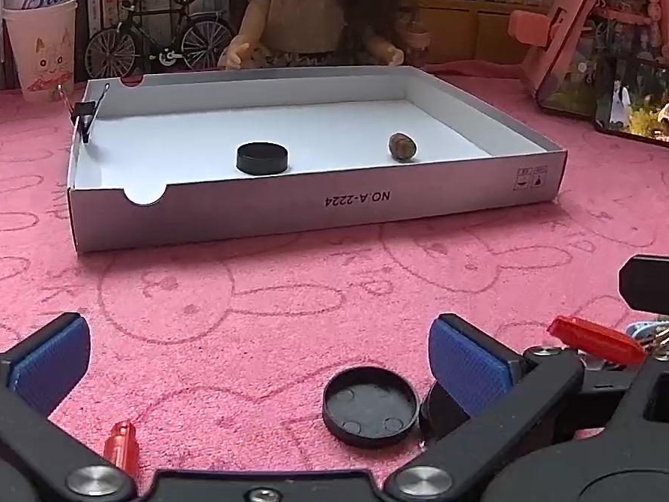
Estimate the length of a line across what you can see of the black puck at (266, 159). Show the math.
Real size ≈ 3.3 cm
Edges: (236, 159), (288, 159)
Size in the image = 288 − 236 = 52 px
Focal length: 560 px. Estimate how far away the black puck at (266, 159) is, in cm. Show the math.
Depth = focal length × real size ÷ size in the image = 560 × 3.3 ÷ 52 = 35.5 cm
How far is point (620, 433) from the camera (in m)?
0.061
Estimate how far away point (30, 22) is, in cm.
48.1
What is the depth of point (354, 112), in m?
0.490
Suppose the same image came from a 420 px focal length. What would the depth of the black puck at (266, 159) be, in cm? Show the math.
Depth = focal length × real size ÷ size in the image = 420 × 3.3 ÷ 52 = 26.7 cm
